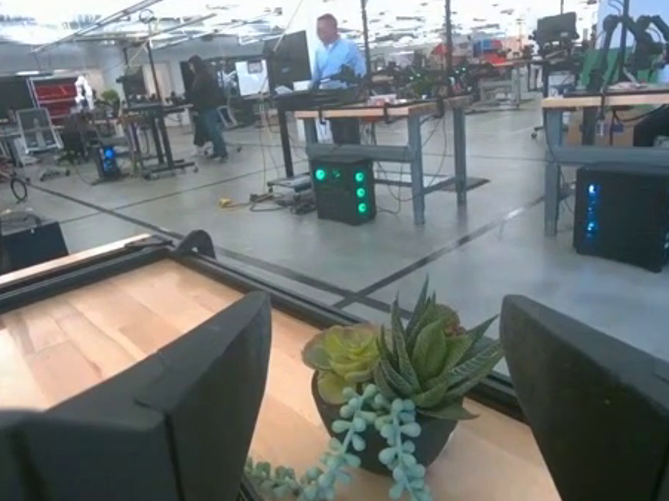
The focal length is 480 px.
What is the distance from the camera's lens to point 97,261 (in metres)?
0.772

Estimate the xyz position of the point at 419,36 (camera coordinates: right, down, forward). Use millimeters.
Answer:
(772, -1954, 4363)

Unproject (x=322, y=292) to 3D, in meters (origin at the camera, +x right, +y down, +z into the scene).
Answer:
(-0.061, 0.220, 2.538)

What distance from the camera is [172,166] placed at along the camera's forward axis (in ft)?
15.835

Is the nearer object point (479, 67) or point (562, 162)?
point (562, 162)

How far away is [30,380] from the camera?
0.482 metres

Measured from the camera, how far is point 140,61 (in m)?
4.581

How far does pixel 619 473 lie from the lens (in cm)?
6.8

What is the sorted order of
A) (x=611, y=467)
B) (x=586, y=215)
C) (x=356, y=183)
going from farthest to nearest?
(x=356, y=183) → (x=586, y=215) → (x=611, y=467)

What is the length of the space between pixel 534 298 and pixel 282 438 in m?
2.098

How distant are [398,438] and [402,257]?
2623 millimetres

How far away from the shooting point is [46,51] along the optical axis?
433.7 cm

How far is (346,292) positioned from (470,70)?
3.080 m

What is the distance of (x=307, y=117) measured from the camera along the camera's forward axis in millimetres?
3580

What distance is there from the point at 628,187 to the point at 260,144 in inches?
141.69

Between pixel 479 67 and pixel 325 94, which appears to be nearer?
pixel 325 94

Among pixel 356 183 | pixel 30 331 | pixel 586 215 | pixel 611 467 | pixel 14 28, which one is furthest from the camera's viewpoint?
pixel 14 28

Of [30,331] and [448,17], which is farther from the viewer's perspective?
[448,17]

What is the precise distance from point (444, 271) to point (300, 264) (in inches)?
34.52

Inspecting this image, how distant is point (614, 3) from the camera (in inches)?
124.34

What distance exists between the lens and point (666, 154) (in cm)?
229.5

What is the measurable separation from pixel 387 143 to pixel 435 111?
47.7cm

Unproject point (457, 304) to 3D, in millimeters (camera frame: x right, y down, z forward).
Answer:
(573, 250, 2243)
